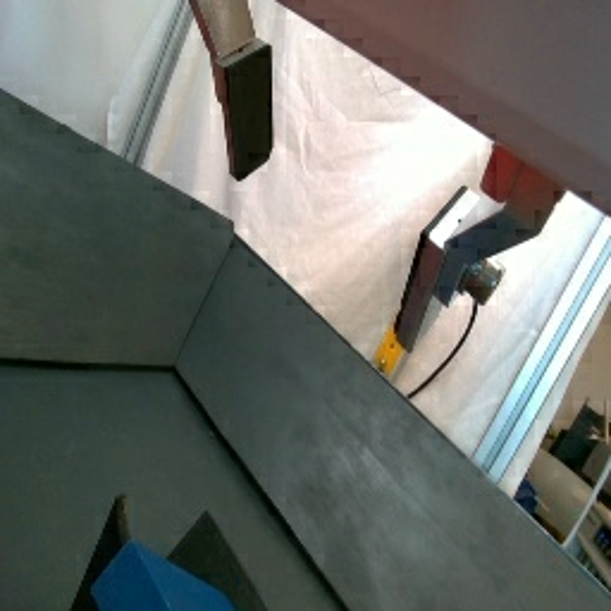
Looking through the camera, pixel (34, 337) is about 37.3 centimeters away.
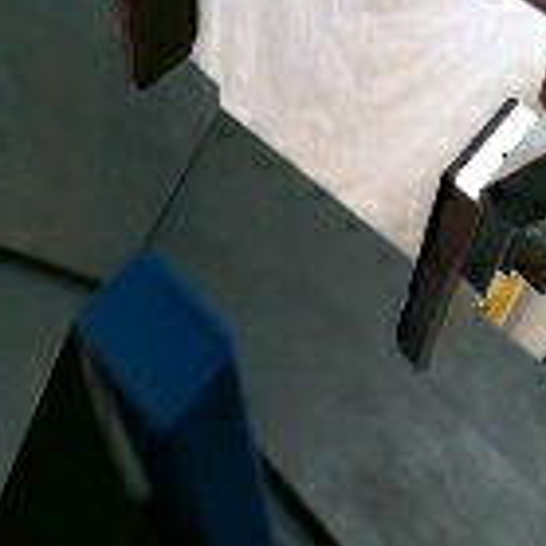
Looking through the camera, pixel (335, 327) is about 47.8 centimeters away.
